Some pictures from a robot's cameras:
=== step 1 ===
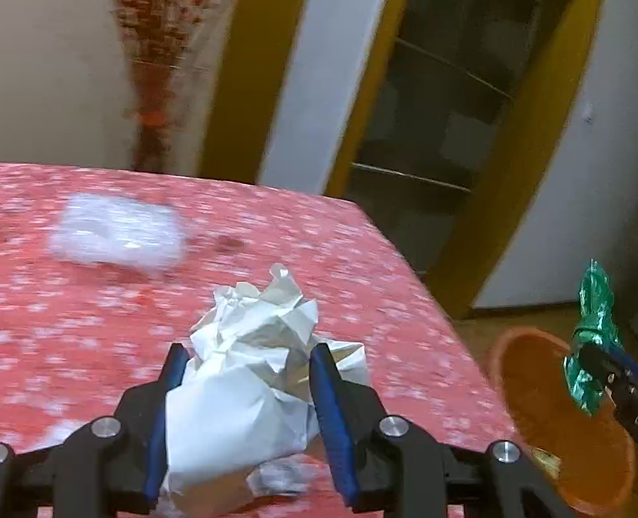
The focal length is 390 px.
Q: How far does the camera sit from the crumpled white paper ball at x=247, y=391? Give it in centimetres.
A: 8.9 cm.
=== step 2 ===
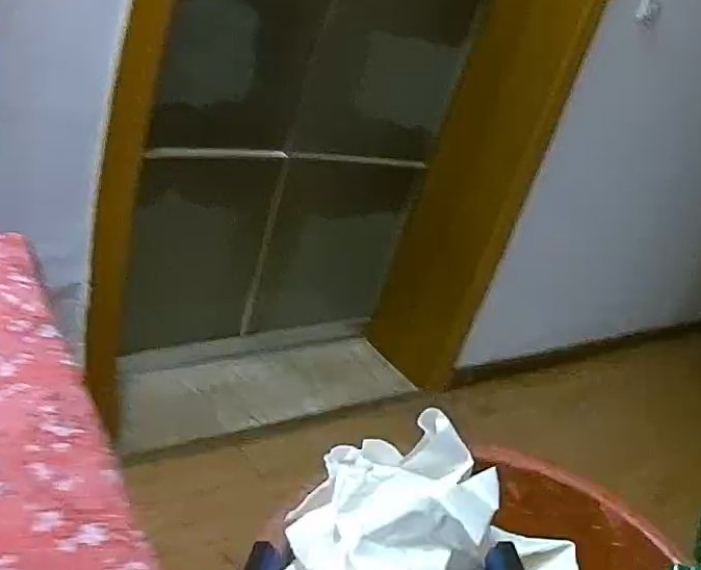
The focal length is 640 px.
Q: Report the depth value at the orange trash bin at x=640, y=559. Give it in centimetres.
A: 32.4 cm.
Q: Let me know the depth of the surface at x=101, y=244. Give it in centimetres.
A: 99.4 cm.
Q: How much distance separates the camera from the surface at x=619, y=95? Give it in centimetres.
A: 156.0 cm.
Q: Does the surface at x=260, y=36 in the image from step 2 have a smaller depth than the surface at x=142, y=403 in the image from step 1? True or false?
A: False.
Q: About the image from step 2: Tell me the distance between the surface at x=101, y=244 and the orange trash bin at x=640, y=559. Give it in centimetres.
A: 91.4 cm.
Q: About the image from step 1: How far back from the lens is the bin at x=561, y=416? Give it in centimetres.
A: 46.5 cm.
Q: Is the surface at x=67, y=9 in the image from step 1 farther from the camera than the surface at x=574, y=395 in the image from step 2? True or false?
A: False.
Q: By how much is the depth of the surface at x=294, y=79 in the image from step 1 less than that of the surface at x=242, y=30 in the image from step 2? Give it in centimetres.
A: 33.8 cm.
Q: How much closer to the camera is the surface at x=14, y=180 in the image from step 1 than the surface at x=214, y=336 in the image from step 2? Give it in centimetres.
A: 128.7 cm.
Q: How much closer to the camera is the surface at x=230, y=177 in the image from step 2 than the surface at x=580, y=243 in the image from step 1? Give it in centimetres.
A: 57.2 cm.
